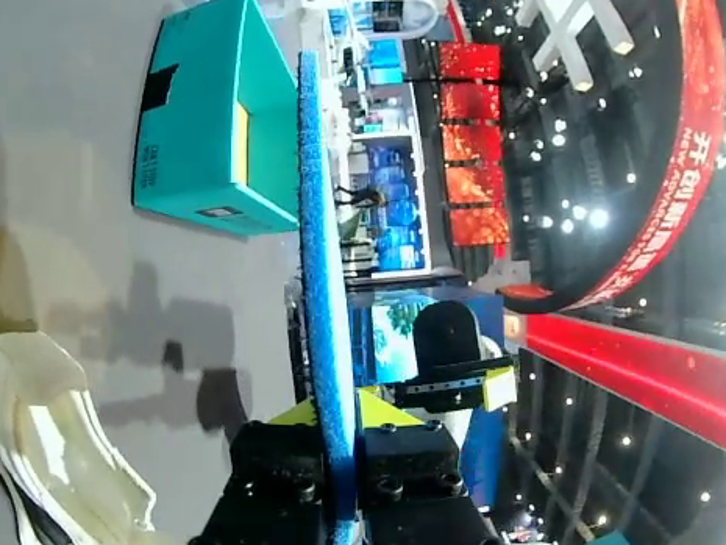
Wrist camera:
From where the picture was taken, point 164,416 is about 33.8 cm away.
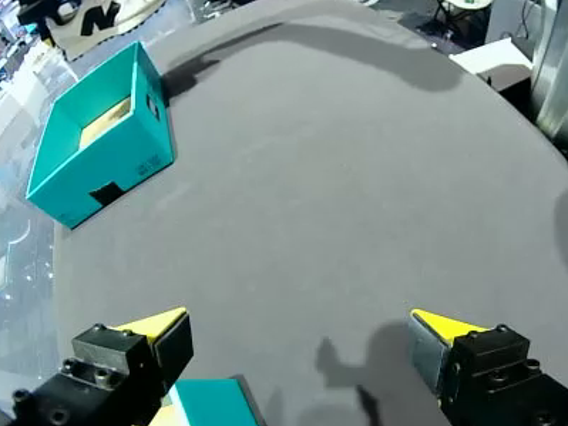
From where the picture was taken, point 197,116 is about 59.6 cm away.
